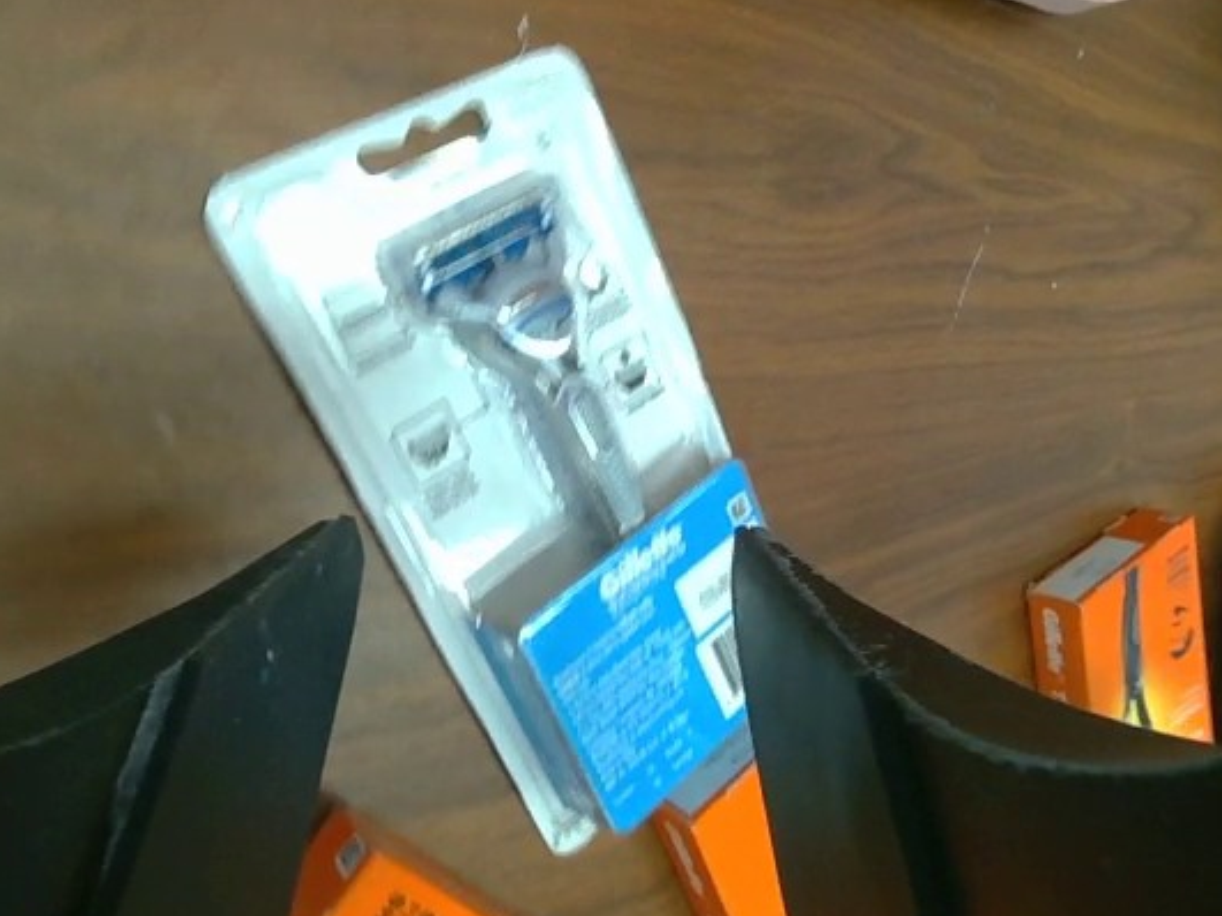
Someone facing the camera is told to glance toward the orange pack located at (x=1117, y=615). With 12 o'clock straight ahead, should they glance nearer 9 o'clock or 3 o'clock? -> 9 o'clock
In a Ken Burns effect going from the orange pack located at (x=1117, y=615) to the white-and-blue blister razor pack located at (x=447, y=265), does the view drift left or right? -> left
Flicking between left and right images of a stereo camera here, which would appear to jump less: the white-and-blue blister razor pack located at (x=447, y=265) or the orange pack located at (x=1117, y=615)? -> the orange pack
